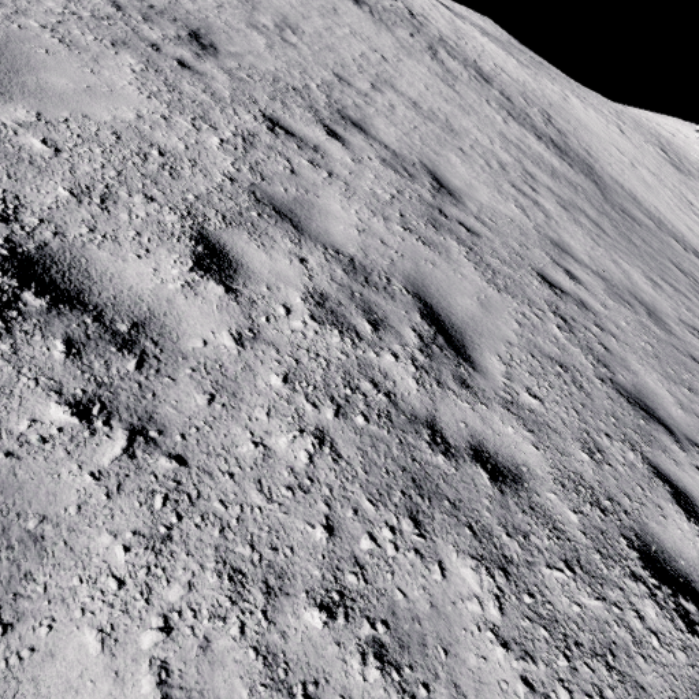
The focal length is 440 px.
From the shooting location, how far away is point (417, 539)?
2130 millimetres

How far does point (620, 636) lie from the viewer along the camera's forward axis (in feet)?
7.44

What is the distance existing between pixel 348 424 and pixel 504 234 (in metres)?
5.31

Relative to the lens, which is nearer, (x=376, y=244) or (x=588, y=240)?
(x=376, y=244)

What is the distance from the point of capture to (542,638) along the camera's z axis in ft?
6.71

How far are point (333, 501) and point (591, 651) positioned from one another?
1.48m

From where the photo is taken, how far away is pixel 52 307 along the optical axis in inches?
84.6

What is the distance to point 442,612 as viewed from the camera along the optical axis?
1.91 m

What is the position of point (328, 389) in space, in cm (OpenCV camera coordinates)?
(-13, 25, 263)

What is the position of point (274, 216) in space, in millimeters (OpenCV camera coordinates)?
(-657, -1140, 3841)

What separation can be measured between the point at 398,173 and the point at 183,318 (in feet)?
16.0

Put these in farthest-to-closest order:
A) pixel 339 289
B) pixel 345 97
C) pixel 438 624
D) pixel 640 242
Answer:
pixel 640 242
pixel 345 97
pixel 339 289
pixel 438 624

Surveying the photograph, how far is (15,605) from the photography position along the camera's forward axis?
4.21 ft

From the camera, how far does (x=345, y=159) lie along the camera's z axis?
5756 millimetres

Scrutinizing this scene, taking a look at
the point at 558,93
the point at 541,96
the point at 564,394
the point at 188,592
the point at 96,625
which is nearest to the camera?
the point at 96,625

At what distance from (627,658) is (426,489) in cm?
128

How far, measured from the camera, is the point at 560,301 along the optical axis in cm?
573

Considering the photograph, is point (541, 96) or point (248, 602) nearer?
point (248, 602)

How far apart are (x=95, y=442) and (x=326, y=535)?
106 centimetres

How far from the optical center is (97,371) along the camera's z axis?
6.56 ft

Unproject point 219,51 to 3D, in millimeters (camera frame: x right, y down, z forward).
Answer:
(-1919, -4363, 6605)

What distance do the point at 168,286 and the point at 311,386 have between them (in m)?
1.05
